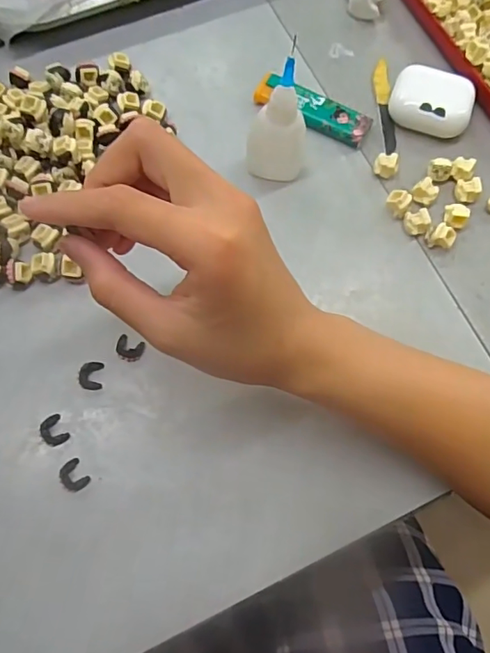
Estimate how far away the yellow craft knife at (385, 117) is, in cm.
35.5
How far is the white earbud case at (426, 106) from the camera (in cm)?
34.6
